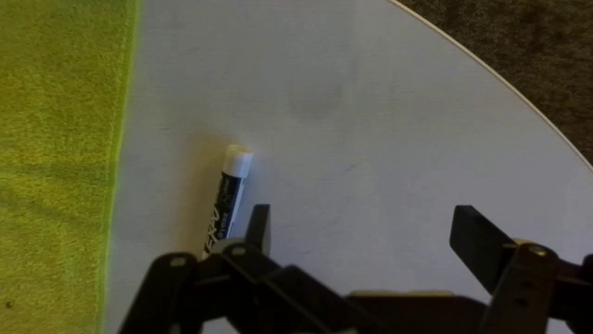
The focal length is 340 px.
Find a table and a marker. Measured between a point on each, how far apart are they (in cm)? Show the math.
Table: at (352, 92), depth ~ 23.2 cm
Marker: at (227, 202), depth ~ 24.0 cm
Gap in the image plane ~ 11.5 cm
Depth gap = 24.0 - 23.2 = 0.8 cm
Distance = sqrt(gap in the image plane**2 + depth gap**2) = sqrt(11.5**2 + 0.8**2) = 11.5 cm
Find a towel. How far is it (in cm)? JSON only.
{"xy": [55, 162], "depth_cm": 25.0}
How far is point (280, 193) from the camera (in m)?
0.255
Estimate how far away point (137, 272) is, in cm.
27.9
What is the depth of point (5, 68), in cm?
23.4
